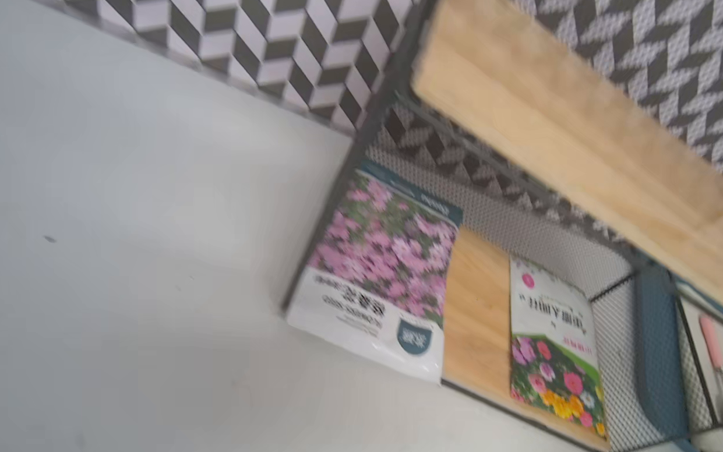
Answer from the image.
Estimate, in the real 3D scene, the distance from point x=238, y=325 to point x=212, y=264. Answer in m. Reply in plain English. Looks like 0.044 m.
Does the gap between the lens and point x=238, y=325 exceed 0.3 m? No
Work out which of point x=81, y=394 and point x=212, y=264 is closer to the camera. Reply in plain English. Looks like point x=81, y=394.
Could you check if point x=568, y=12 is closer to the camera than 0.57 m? Yes
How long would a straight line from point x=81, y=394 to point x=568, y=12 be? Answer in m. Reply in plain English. Estimated: 0.433 m.
